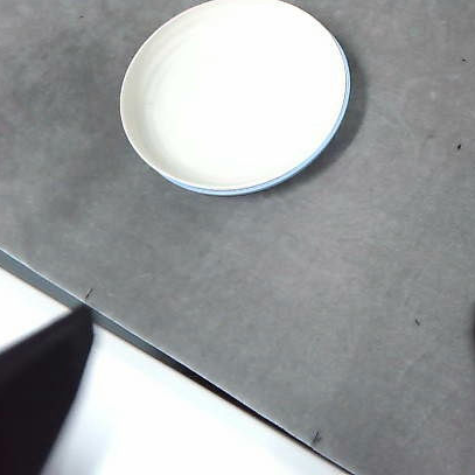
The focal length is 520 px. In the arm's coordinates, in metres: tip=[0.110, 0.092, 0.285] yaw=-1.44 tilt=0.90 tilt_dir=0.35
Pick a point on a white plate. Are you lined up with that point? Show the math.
White plate: pixel (233, 91)
Going straight down, the gripper lands at: (387, 426)
Error right in the image: about -0.113 m
Error up in the image: about 0.283 m
Image right, in the arm's axes = (cos(yaw), sin(yaw)) = (cos(-1.44), sin(-1.44)) = (0.130, -0.991)
Image up, in the arm's axes = (-sin(yaw), cos(yaw)) = (0.991, 0.130)
Move = error right * image right + error up * image up = -0.113 * (0.130, -0.991) + 0.283 * (0.991, 0.130) = (0.266, 0.149) m
Target = tip + move = (0.110, 0.092) + (0.266, 0.149) = (0.376, 0.241) m
Length of the move = sqrt(0.266^2 + 0.149^2) = 0.305 m
Lined up (within 0.02 m)? 0.305 >= 0.02, so no
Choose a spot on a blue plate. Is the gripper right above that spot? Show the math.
Blue plate: pixel (328, 134)
Going straight down, the gripper lands at: (387, 426)
Error right in the image: about -0.027 m
Error up in the image: about 0.221 m
Image right, in the arm's axes = (cos(yaw), sin(yaw)) = (cos(-1.44), sin(-1.44)) = (0.130, -0.991)
Image up, in the arm's axes = (-sin(yaw), cos(yaw)) = (0.991, 0.130)
Move = error right * image right + error up * image up = -0.027 * (0.130, -0.991) + 0.221 * (0.991, 0.130) = (0.216, 0.055) m
Target = tip + move = (0.110, 0.092) + (0.216, 0.055) = (0.326, 0.147) m
Length of the move = sqrt(0.216^2 + 0.055^2) = 0.223 m
Lined up (within 0.02 m)? 0.223 >= 0.02, so no
